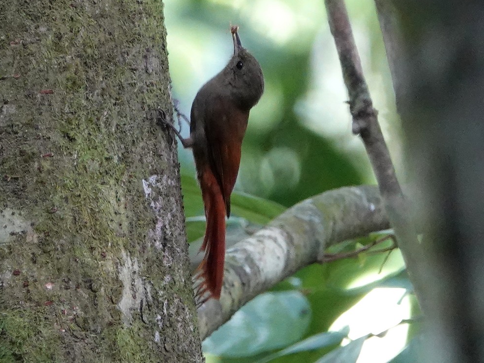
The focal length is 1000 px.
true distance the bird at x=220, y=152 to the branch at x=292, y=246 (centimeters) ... 7.4
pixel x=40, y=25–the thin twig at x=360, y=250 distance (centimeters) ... 23.3
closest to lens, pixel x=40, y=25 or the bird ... pixel x=40, y=25
